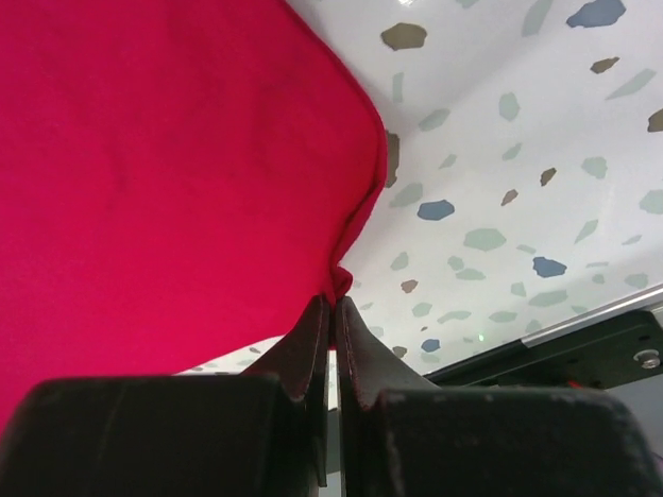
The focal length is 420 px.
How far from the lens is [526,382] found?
0.108 ft

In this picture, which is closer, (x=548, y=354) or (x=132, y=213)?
(x=132, y=213)

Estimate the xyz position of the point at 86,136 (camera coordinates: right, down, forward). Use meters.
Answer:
(-0.092, -0.042, 0.157)

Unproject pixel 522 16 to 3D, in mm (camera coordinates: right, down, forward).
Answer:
(58, -71, 126)

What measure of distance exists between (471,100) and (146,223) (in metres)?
0.144

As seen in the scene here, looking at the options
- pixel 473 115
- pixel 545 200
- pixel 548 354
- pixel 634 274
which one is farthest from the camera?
pixel 548 354

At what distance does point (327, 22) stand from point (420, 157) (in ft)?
0.198

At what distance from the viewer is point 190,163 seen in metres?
0.165

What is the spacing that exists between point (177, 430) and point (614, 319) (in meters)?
0.272

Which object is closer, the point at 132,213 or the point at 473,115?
the point at 473,115

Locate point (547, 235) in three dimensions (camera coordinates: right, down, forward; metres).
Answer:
(0.101, -0.006, 0.193)

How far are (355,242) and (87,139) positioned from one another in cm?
11.8

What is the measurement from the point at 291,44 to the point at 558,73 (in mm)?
89

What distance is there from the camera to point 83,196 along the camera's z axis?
6.96 inches

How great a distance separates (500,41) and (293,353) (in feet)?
0.378

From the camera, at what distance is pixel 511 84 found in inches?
5.58

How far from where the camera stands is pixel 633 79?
13.9cm

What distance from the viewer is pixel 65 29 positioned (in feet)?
0.427

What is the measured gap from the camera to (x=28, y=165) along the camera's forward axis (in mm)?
166

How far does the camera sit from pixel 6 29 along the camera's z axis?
13.0 centimetres

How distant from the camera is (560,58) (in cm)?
13.5

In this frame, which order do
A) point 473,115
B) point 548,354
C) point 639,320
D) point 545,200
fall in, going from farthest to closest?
point 548,354 → point 639,320 → point 545,200 → point 473,115

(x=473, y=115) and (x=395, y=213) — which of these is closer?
(x=473, y=115)
